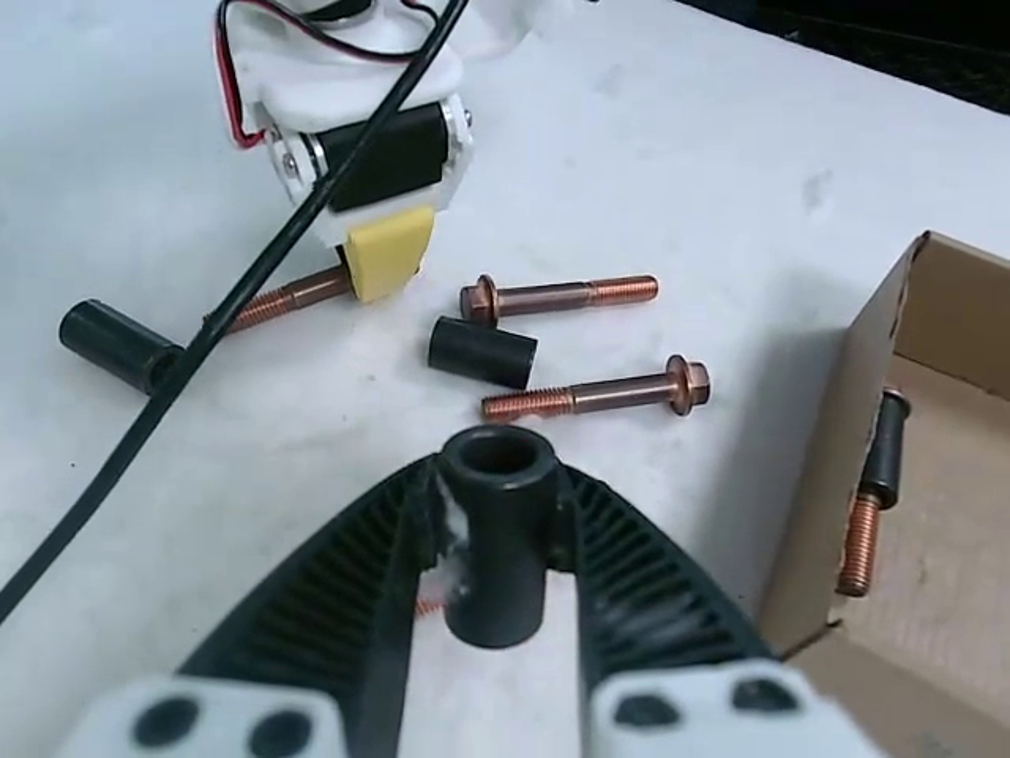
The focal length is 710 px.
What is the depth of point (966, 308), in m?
0.233
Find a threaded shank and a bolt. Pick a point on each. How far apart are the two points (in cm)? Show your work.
Threaded shank: pixel (502, 409), depth ≈ 22.3 cm
Bolt: pixel (682, 386), depth ≈ 22.7 cm
Offset in the image plane ≈ 5.8 cm
Depth offset = 22.7 − 22.3 = 0.4 cm
Total distance = √(offset in the image plane² + depth offset²) = √(5.8² + 0.4²) = 5.8 cm
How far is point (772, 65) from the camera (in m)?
0.375
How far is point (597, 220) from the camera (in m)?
0.289
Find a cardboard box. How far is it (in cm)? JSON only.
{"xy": [941, 624], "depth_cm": 20.0}
